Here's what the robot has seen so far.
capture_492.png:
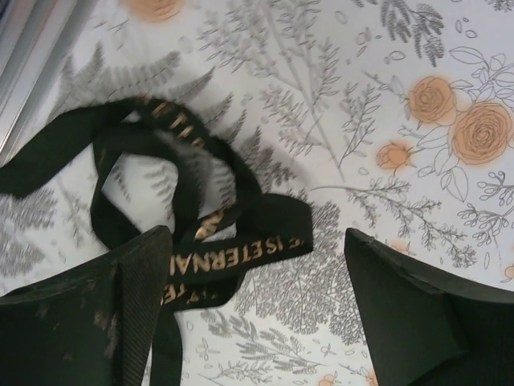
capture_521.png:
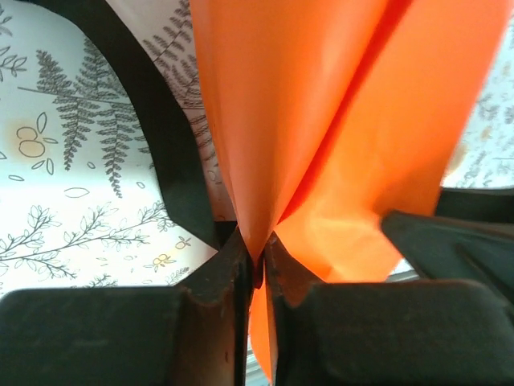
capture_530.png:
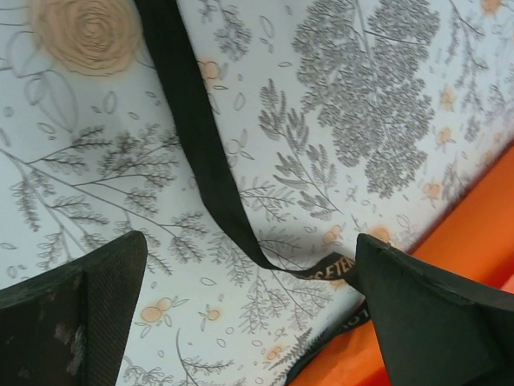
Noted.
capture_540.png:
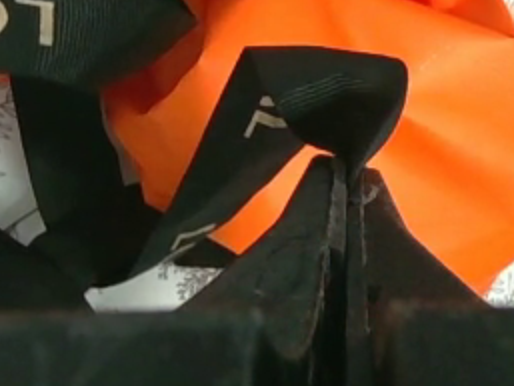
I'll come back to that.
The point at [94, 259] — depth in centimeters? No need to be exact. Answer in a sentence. From the viewpoint of this photo, the point at [94, 259] is 22 centimeters away.
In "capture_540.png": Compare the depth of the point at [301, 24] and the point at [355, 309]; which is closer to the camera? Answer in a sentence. The nearer to the camera, of the point at [301, 24] and the point at [355, 309], is the point at [355, 309].
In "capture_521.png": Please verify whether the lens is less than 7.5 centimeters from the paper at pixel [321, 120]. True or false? false
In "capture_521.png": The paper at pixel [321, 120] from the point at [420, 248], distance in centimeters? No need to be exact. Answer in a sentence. Measured point to point, the paper at pixel [321, 120] and the point at [420, 248] are 8 centimeters apart.
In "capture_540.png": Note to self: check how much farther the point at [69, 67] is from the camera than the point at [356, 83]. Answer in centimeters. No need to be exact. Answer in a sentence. Relative to the point at [356, 83], the point at [69, 67] is further back by 3 centimeters.
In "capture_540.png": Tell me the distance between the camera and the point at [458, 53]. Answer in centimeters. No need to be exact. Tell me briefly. The point at [458, 53] is at a depth of 23 centimeters.
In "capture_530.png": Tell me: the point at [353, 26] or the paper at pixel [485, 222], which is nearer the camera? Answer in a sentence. Checking the point at [353, 26] against the paper at pixel [485, 222], the one with less depth is the point at [353, 26].
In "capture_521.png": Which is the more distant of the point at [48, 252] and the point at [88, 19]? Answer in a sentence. Of the point at [48, 252] and the point at [88, 19], the one with the larger depth is the point at [48, 252].
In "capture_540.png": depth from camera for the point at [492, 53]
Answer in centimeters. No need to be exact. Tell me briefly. The point at [492, 53] is at a depth of 23 centimeters.
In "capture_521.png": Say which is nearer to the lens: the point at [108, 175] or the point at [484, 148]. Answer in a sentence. Out of the point at [108, 175] and the point at [484, 148], closest to the camera is the point at [108, 175].
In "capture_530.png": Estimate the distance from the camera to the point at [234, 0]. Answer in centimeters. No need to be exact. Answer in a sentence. The point at [234, 0] appears at a camera distance of 16 centimeters.
